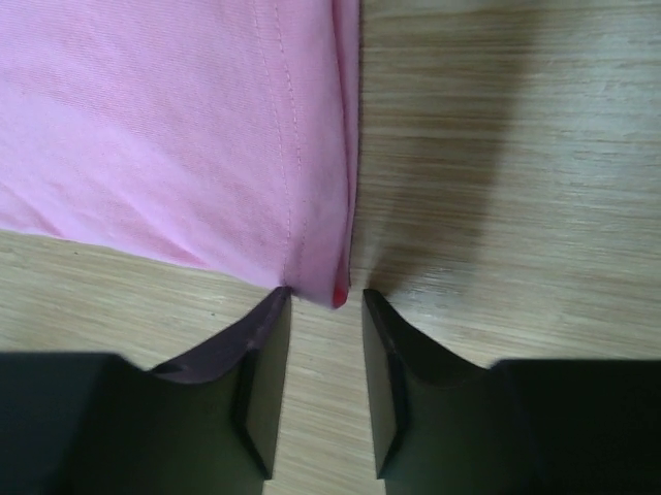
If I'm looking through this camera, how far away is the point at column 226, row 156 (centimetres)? 13
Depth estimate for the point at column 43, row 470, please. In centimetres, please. 3
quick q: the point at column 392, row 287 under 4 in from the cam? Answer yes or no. No
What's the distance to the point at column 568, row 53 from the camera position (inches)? 3
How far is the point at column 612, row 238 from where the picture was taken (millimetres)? 108
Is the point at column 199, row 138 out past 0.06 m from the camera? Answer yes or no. Yes
